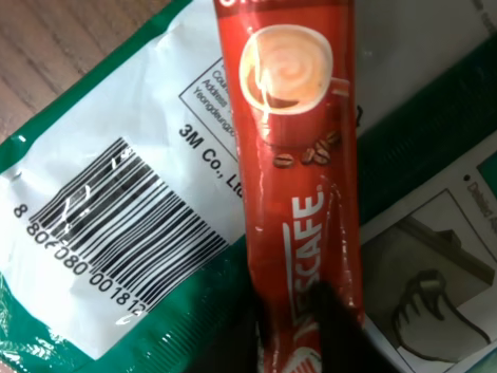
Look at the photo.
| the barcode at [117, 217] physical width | 3.4 cm |
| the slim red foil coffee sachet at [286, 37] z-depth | 6.5 cm |
